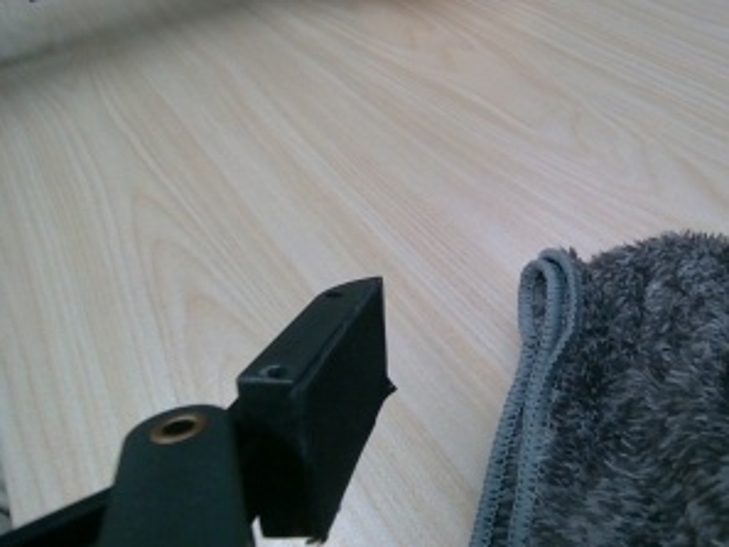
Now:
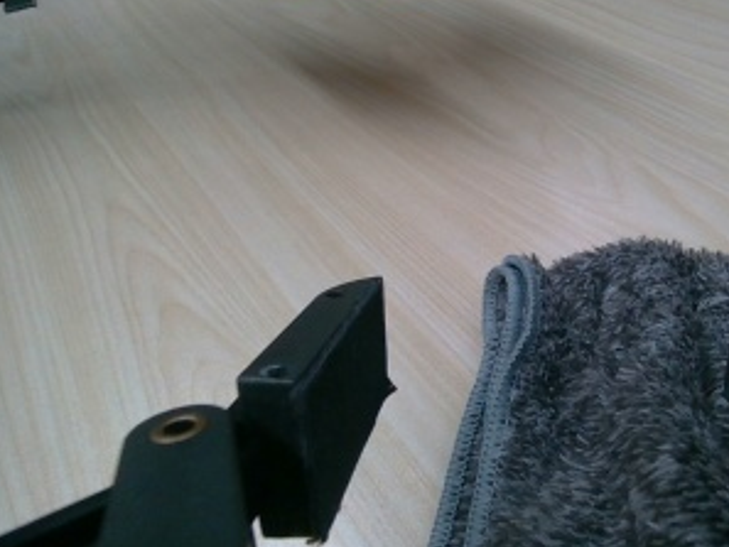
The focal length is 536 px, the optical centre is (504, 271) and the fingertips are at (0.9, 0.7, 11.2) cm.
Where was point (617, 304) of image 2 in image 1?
[661, 301]
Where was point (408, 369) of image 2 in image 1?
[441, 366]
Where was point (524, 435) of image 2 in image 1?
[565, 438]
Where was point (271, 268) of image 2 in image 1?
[297, 260]
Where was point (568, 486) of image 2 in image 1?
[616, 495]
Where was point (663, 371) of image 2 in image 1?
[720, 375]
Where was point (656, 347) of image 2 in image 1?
[710, 348]
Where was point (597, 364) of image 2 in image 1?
[642, 364]
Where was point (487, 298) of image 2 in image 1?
[522, 293]
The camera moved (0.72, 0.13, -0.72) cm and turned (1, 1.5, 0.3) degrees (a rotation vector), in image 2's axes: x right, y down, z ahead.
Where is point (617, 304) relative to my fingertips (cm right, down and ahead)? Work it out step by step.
Match in image 1: (661, 301)
Lens distortion: small
Without the rotation = (661, 301) rotated by (-1, -1.5, -0.3) degrees = (646, 309)
Disparity in x = 646 - 617 = 29 px
Pixels from centre = 646 - 504 = 142 px
Depth = (focal length × move right - pixels from centre × move ahead) / disparity = (536 × 0.72 - 142 × (-0.72)) / 29 = (385.92 - (-102.24)) / 29 = 488.16 / 29 = 16.8 cm
Right of the camera = (x - centre x) × depth / focal length = (617 - 504) × 16.8 / 536 = 3.5 cm
Down from the camera = (y - centre y) × depth / focal length = (304 - 271) × 16.8 / 536 = 1.0 cm
From the fingertips = (right, down, depth) - fingertips = (3.5, 1.0, 16.8) - (0.9, 0.7, 11.2) = (2.6, 0.3, 5.6) cm
Would closing now pinch that exact spot? no
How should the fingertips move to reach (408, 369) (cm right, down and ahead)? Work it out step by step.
Match in image 1: (441, 366)
Lens distortion: small
Without the rotation = (441, 366) rotated by (-1, -1.5, -0.3) degrees = (427, 376)
Disparity in x = 427 - 408 = 19 px
Pixels from centre = 427 - 504 = -77 px
Depth = (focal length × move right - pixels from centre × move ahead) / disparity = (536 × 0.72 - (-77) × (-0.72)) / 19 = (385.92 - 55.44) / 19 = 330.48 / 19 = 17.4 cm
Right of the camera = (x - centre x) × depth / focal length = (408 - 504) × 17.4 / 536 = -3.1 cm
Down from the camera = (y - centre y) × depth / focal length = (369 - 271) × 17.4 / 536 = 3.2 cm
From the fingertips = (right, down, depth) - fingertips = (-3.1, 3.2, 17.4) - (0.9, 0.7, 11.2) = (-4.0, 2.5, 6.2) cm
Would closing now pinch that exact spot? no
